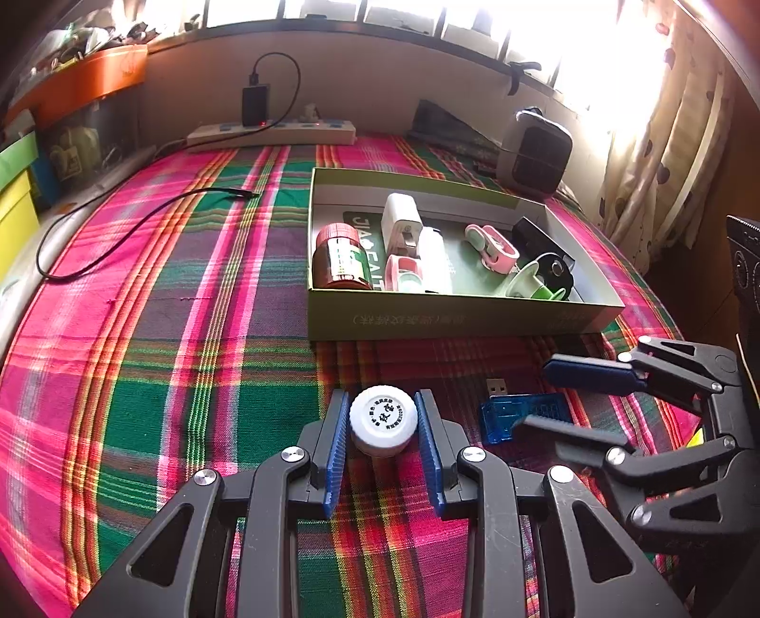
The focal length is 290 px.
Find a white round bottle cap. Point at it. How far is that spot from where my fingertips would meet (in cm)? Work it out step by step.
Where the fingertips would meet: pixel (378, 399), depth: about 13.1 cm
White round bottle cap: pixel (383, 420), depth: about 10.6 cm
Forward = object depth - fingertip depth = 10.6 - 13.1 = -2.5 cm
Right of the fingertips: about 0.2 cm
Down from the fingertips: about 0.2 cm
Distance = sqrt(forward^2 + right^2 + down^2) = sqrt((-2.5)^2 + 0.2^2 + 0.2^2) = 2.5 cm
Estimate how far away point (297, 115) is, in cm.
40.2
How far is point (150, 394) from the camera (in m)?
0.107
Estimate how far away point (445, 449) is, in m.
0.080
